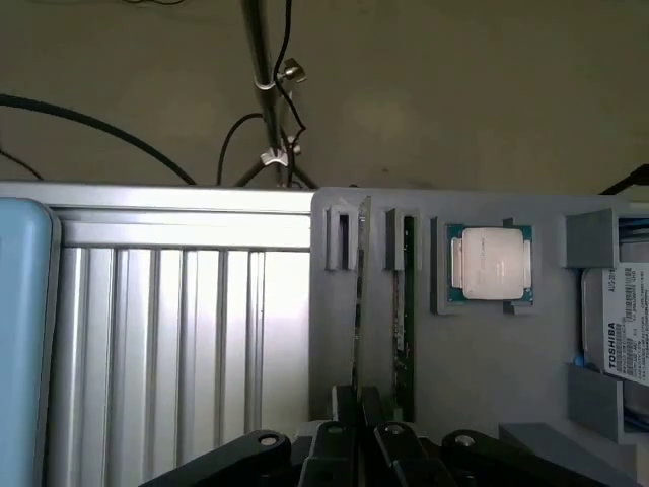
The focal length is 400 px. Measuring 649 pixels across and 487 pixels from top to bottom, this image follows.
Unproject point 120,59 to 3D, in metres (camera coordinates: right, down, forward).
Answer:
(-0.553, -0.514, 1.074)

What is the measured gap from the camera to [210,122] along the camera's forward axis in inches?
42.65

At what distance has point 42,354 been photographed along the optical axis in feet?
0.670

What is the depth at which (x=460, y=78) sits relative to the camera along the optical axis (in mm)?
1161

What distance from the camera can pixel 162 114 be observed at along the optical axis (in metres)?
1.073

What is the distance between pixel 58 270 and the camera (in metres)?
0.220

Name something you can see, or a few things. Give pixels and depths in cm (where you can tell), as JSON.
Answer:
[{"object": "grey holder tray", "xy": [465, 374], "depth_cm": 23.8}, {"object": "Toshiba hard drive", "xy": [619, 335], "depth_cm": 21.2}, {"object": "ram", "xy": [362, 295]}, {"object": "processor chip", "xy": [491, 264], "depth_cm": 22.8}, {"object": "ribbed metal table", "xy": [183, 345], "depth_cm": 23.8}]

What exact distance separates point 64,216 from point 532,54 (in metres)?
1.358

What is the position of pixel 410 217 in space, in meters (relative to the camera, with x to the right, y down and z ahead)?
(0.049, -0.017, 0.225)

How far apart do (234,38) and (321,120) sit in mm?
335

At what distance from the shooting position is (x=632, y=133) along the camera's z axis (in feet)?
3.924

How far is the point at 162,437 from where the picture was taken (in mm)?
233

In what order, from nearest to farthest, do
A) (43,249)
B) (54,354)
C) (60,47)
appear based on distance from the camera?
(43,249)
(54,354)
(60,47)

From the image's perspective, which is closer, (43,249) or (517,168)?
(43,249)

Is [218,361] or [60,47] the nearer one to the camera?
[218,361]

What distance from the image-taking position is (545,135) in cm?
117.2

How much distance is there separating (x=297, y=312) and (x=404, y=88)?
41.64 inches

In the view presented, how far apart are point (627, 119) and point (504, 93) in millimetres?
394
